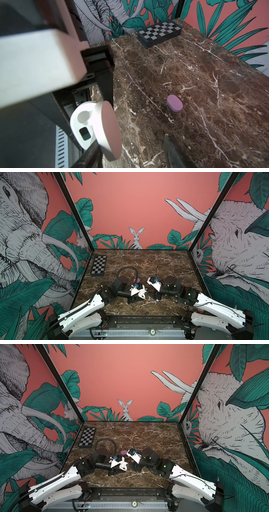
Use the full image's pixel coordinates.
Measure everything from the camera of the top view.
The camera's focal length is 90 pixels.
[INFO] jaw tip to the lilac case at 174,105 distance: 27.4 centimeters
